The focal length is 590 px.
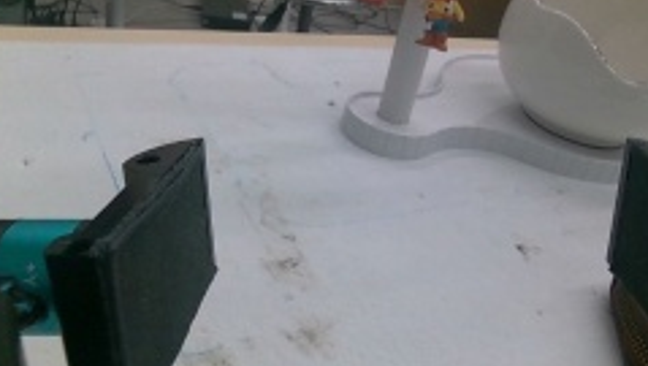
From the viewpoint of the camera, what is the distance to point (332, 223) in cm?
27.5

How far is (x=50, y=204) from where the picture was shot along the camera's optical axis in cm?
24.9

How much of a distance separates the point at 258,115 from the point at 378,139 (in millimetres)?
73

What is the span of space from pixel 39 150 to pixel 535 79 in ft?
0.906

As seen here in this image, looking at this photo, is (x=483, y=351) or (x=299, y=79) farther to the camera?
(x=299, y=79)

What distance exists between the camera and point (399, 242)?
0.273m

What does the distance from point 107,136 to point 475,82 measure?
0.261 m

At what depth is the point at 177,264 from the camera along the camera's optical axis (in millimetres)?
88

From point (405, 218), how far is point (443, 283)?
0.047m

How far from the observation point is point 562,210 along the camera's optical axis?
32.9 cm

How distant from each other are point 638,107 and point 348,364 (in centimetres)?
23.6

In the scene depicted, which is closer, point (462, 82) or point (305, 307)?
point (305, 307)

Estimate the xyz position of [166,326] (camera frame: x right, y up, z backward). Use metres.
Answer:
(-0.022, -0.020, -0.084)

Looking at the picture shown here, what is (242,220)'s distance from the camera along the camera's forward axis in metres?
0.264

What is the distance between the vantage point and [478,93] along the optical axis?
41.3cm

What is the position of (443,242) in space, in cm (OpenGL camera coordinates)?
(5.8, -2.8, -28.0)

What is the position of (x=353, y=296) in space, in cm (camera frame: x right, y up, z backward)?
(1.2, -4.6, -23.8)

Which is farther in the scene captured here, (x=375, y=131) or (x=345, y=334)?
(x=375, y=131)

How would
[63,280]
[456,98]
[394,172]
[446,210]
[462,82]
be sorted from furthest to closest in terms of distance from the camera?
[462,82]
[456,98]
[394,172]
[446,210]
[63,280]

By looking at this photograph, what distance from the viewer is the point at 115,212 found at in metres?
0.078

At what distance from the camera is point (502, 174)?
350mm

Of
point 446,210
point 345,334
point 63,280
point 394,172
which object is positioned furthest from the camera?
point 394,172

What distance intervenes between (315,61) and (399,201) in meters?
0.178
